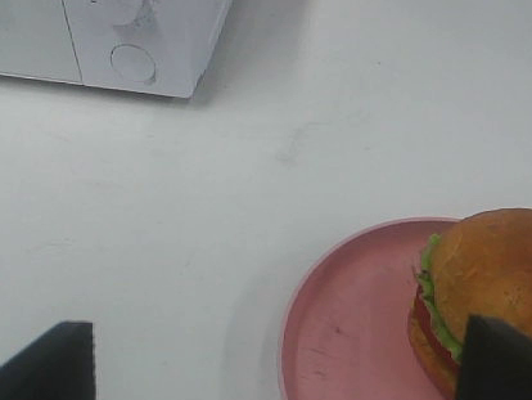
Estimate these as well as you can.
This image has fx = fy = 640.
Measured against the claw, the burger near (527, 301) lies right.
Horizontally, the pink plate near (355, 380) is offset from the gripper to the right.
To line the gripper up with the pink plate near (355, 380) in its own frame, it must move 166 millimetres down.
Depth-wise, along the approach, the burger near (527, 301) lies in front of the fingers by 171 millimetres.
